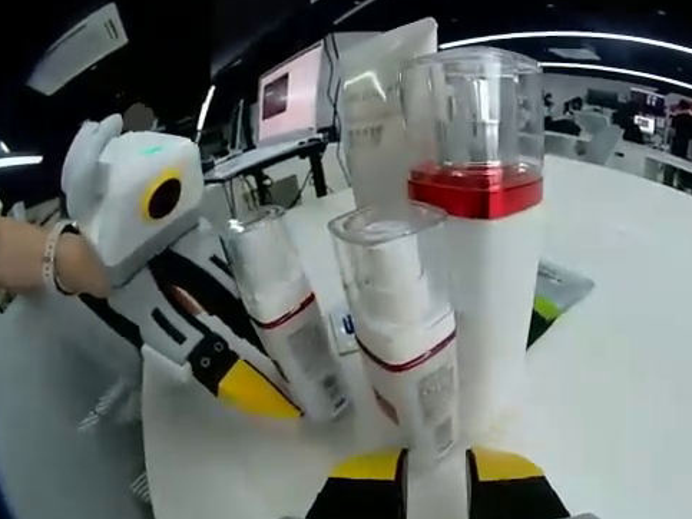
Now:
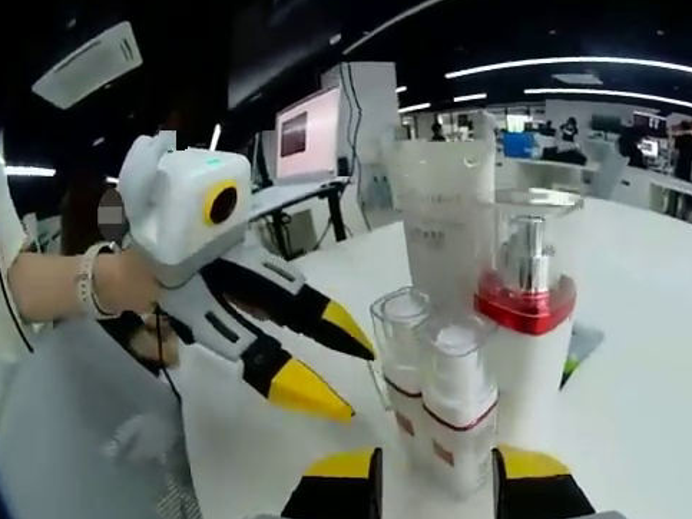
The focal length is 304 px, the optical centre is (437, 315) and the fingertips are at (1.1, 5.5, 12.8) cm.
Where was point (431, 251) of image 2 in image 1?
[370, 150]
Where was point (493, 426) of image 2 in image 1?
[453, 370]
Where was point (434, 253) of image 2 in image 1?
[373, 150]
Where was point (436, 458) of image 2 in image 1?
[379, 412]
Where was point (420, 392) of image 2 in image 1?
[354, 318]
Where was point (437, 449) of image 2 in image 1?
[379, 400]
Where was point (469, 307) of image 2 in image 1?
[405, 198]
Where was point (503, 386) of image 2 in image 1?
[460, 307]
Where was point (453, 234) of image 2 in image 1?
[391, 125]
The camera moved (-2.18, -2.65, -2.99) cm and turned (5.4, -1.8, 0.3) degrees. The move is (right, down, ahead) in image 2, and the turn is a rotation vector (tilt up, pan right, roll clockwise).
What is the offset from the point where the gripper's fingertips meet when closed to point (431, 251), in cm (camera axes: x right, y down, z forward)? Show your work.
Same point in image 1: (370, 150)
Lens distortion: too large to triangulate
Depth ≈ 14.9 cm
Right of the camera = (x - centre x) * depth / focal length = (431 - 437) * 14.9 / 304 = -0.3 cm
Down from the camera = (y - centre y) * depth / focal length = (251 - 315) * 14.9 / 304 = -3.1 cm
Offset = (right, down, depth) - fingertips = (-0.3, -3.1, 14.9) - (1.1, 5.5, 12.8) = (-1.4, -8.6, 2.1) cm
Is that point where the fingertips would close? no
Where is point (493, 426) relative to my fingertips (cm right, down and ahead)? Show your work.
Same point in image 1: (453, 370)
Lens distortion: too large to triangulate
Depth ≈ 14.3 cm
Right of the camera ≈ 2.8 cm
Down from the camera ≈ 5.5 cm
Offset = (right, down, depth) - fingertips = (2.8, 5.5, 14.3) - (1.1, 5.5, 12.8) = (1.7, 0.0, 1.5) cm
Is that point where the fingertips would close? no
